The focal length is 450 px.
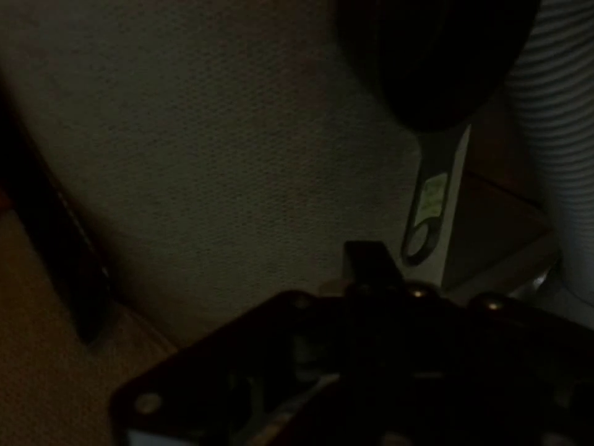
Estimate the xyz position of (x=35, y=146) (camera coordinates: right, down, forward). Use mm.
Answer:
(-168, -49, 287)

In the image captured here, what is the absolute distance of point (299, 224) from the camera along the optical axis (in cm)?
24.2

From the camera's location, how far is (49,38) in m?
0.203

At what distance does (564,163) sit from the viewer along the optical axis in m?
0.601

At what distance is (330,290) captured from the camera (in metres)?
0.255

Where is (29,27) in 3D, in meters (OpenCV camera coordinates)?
(-0.124, -0.090, 0.206)

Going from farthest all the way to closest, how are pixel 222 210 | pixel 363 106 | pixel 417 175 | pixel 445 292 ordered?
pixel 445 292 → pixel 417 175 → pixel 222 210 → pixel 363 106

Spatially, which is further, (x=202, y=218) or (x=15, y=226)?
(x=15, y=226)

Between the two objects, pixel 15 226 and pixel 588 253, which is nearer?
pixel 15 226

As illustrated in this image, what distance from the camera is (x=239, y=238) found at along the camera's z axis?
24.3 cm

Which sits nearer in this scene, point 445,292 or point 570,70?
point 570,70

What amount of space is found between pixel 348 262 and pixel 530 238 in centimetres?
104.6

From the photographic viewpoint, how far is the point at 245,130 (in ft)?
0.677

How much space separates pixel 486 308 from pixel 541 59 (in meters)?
0.494

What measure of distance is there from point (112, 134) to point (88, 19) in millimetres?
54

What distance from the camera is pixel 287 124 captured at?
20.7 centimetres

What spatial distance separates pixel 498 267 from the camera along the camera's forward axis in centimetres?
103.3

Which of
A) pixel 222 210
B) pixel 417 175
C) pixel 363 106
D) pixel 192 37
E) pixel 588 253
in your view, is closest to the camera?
pixel 192 37

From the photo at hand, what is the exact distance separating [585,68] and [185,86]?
499 millimetres

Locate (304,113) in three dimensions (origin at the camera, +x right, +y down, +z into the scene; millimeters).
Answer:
(3, -50, 205)

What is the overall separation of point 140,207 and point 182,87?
8.0cm

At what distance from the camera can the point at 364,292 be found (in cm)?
12.9

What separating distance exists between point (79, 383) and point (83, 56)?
170 mm
